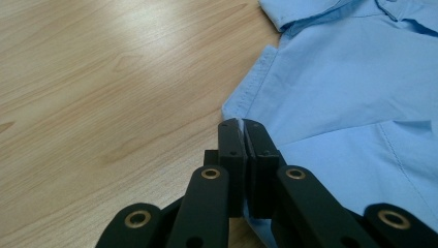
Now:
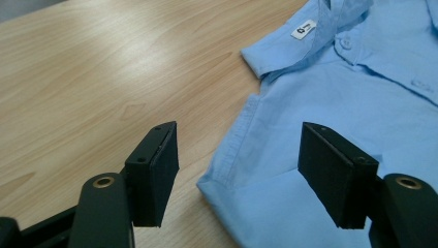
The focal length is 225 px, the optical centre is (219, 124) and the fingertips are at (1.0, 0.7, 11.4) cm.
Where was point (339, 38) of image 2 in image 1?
out of view
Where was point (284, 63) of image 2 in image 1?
[312, 11]
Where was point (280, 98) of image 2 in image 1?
[302, 52]
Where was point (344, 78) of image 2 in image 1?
[384, 34]
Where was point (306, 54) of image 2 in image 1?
[338, 1]
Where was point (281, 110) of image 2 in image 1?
[302, 67]
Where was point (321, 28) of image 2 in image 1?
out of view
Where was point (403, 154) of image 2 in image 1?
out of view
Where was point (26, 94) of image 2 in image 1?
[13, 40]
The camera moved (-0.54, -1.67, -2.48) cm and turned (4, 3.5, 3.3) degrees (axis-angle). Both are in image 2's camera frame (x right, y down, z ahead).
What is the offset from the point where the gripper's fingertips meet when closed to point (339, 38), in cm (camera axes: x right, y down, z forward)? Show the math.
Same point in image 1: out of view, so can't triangulate
Estimated depth ≈ 20.0 cm
Right of the camera = (x - centre x) · depth / focal length = (339 - 219) · 20.0 / 225 = 10.7 cm
Down from the camera = (y - centre y) · depth / focal length = (38 - 124) · 20.0 / 225 = -7.6 cm
Offset = (right, down, depth) - fingertips = (10.7, -7.6, 20.0) - (1.0, 0.7, 11.4) = (9.7, -8.3, 8.6) cm
Between the fingers? no
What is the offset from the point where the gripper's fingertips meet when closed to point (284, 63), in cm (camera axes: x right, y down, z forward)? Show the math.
Same point in image 1: (312, 11)
Lens distortion: small
Corrected for the turn = (312, 11) rotated by (-4, -3.5, -3.3) degrees = (288, 28)
Parallax in y = 28 - 63 = -35 px
Pixels from centre = 28 - 124 = -96 px
Depth = (focal length · move down - pixels from centre · move ahead) / parallax = (225 · (-1.67) - (-96) · (-2.48)) / (-35) = (-375.75 - 238.08) / (-35) = -613.83 / (-35) = 17.5 cm
Right of the camera = (x - centre x) · depth / focal length = (284 - 219) · 17.5 / 225 = 5.1 cm
Down from the camera = (y - centre y) · depth / focal length = (63 - 124) · 17.5 / 225 = -4.7 cm
Offset = (right, down, depth) - fingertips = (5.1, -4.7, 17.5) - (1.0, 0.7, 11.4) = (4.1, -5.4, 6.1) cm
Between the fingers? no
